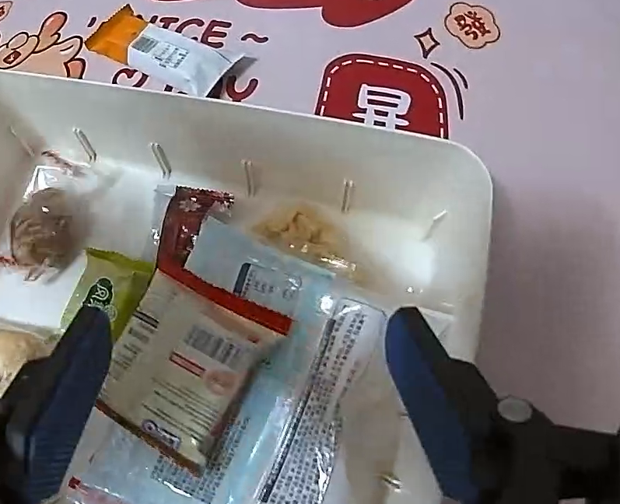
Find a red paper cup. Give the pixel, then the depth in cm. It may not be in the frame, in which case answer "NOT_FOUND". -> NOT_FOUND
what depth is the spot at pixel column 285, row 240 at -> Approximately 25.6 cm.
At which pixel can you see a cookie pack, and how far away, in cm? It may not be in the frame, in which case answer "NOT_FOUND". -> column 201, row 345, 19.4 cm
